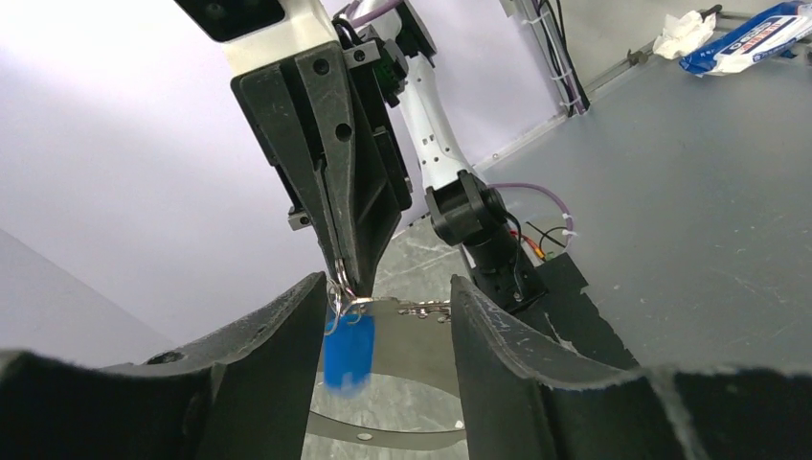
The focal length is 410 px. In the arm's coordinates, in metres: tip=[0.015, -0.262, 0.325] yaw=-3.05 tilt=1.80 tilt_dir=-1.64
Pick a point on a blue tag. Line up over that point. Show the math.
Blue tag: at (349, 352)
Spot straight below the gripper: below the picture
Offset right in the picture ≈ -0.040 m
Offset up in the picture ≈ 0.005 m
Picture right, in the arm's axes = (cos(yaw), sin(yaw)) = (cos(-3.05), sin(-3.05)) = (-0.996, -0.091)
Picture up, in the arm's axes = (-sin(yaw), cos(yaw)) = (0.091, -0.996)
Move = offset right * picture right + offset up * picture up = -0.040 * (-0.996, -0.091) + 0.005 * (0.091, -0.996) = (0.040, -0.001) m
Goal = tip + move = (0.015, -0.262) + (0.040, -0.001) = (0.055, -0.263) m
Distance to move = sqrt(0.040^2 + (-0.001)^2) = 0.040 m
Lined up already (within 0.02 m)? 0.040 >= 0.02, so no
